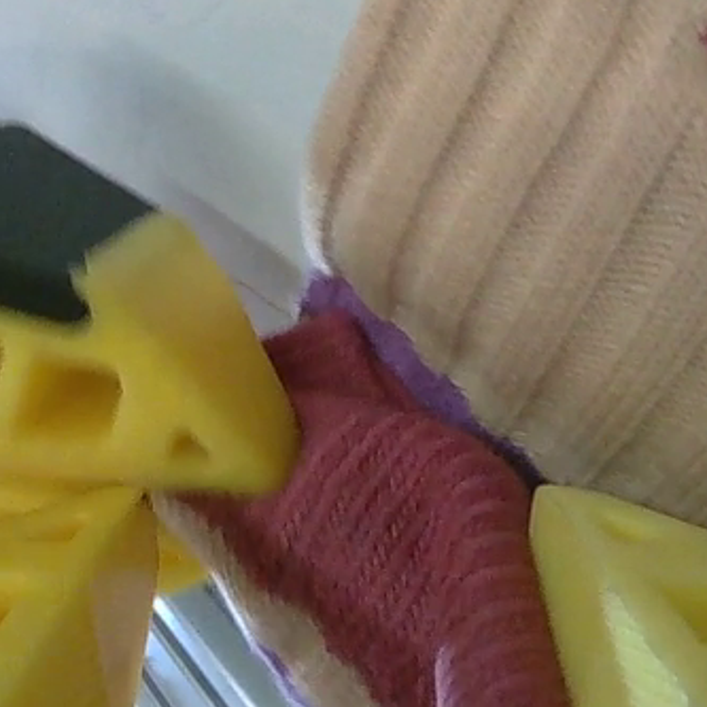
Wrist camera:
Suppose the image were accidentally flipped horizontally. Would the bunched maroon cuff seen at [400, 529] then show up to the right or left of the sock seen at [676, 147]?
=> right
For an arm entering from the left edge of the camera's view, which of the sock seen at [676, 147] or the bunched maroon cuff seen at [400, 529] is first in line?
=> the bunched maroon cuff
